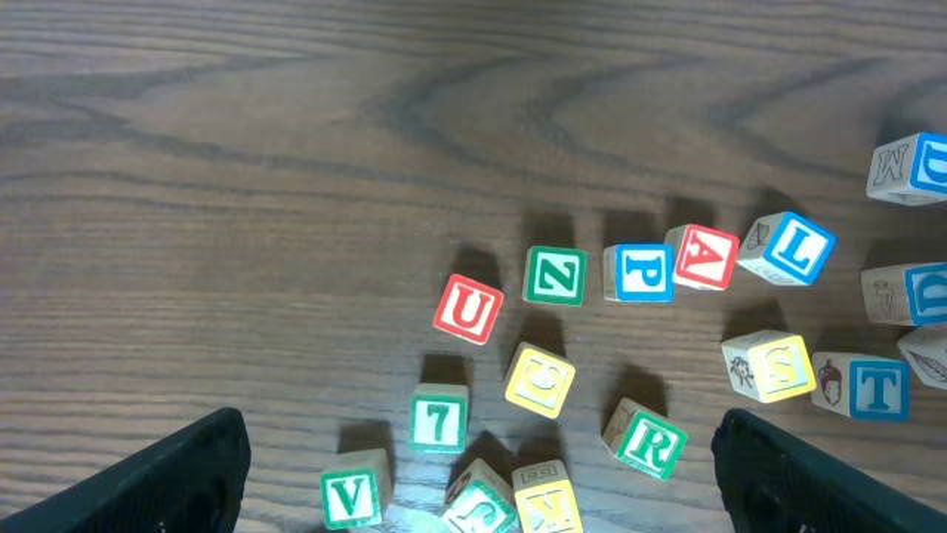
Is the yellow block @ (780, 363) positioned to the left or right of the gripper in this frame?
Right
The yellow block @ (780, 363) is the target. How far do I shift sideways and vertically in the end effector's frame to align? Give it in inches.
Right 6.3 inches / down 3.3 inches
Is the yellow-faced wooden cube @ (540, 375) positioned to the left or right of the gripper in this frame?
Right
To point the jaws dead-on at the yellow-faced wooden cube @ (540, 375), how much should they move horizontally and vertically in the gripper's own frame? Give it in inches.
Right 1.4 inches / down 3.6 inches
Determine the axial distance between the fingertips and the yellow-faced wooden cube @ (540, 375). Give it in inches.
5.2 inches
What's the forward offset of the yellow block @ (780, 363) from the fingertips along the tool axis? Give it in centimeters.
13.3 centimeters
